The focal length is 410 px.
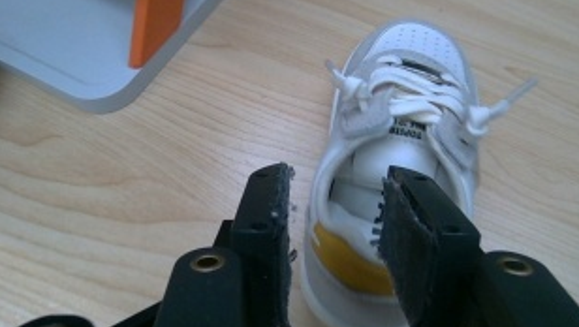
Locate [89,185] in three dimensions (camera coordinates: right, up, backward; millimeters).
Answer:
(-98, -11, -204)

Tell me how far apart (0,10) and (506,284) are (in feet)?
0.96

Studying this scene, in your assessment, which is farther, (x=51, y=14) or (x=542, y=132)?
(x=51, y=14)

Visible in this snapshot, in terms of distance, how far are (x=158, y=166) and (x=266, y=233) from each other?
0.15m

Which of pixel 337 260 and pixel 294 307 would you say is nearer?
pixel 337 260

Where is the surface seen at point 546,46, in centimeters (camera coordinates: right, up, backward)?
(15.9, 7.3, -25.0)

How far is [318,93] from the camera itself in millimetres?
231

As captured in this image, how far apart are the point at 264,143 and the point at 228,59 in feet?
0.20

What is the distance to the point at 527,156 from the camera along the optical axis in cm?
21.3

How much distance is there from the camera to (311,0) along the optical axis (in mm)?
265

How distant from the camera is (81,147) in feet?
0.70

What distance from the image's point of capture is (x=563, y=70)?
0.24m

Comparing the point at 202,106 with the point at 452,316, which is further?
the point at 202,106

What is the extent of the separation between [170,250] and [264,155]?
0.07 metres

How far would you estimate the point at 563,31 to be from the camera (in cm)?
25.7

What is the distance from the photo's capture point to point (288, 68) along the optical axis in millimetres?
239

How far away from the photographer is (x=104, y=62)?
0.23m
